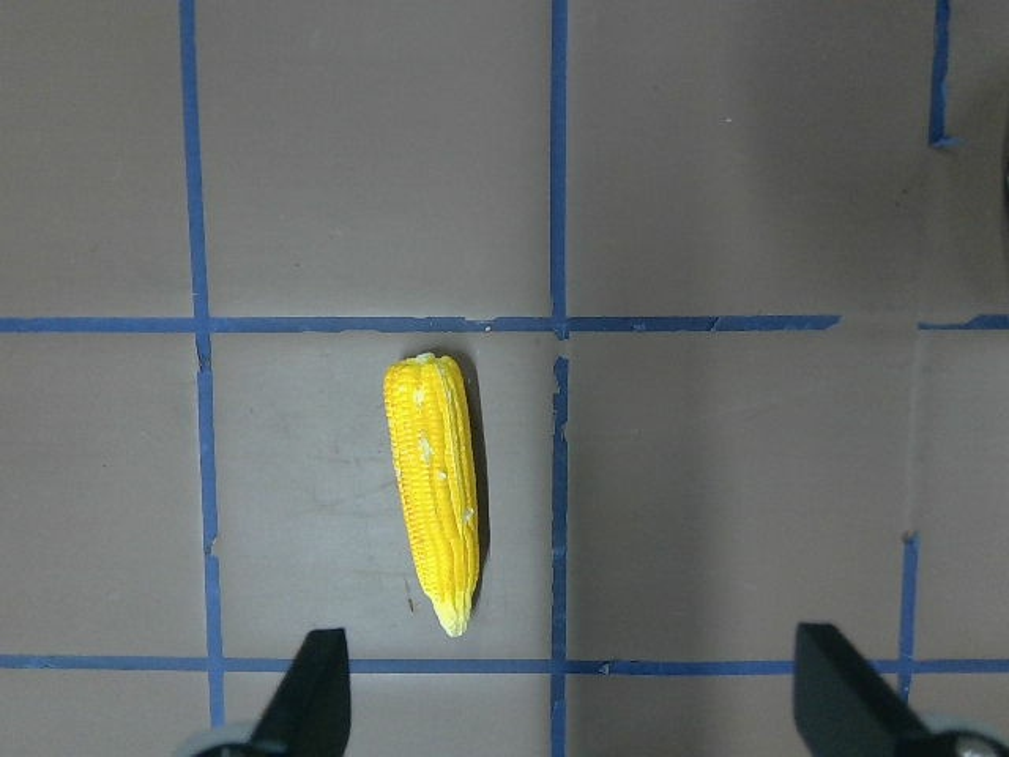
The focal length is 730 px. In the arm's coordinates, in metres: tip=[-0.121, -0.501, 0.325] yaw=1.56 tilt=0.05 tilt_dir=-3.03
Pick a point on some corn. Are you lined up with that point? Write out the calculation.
Corn: at (426, 393)
Where the gripper would land: (534, 435)
Error right in the picture ≈ -0.067 m
Error up in the picture ≈ 0.034 m
Picture right, in the arm's axes = (cos(yaw), sin(yaw)) = (cos(1.56), sin(1.56)) = (0.011, 1.000)
Picture up, in the arm's axes = (-sin(yaw), cos(yaw)) = (-1.000, 0.011)
Move = error right × picture right + error up × picture up = -0.067 × (0.011, 1.000) + 0.034 × (-1.000, 0.011) = (-0.035, -0.067) m
Target = tip + move = (-0.121, -0.501) + (-0.035, -0.067) = (-0.156, -0.568) m
Distance to move = √((-0.035)² + (-0.067)²) = 0.076 m
Lined up (within 0.02 m)? 0.076 ≥ 0.02, so no
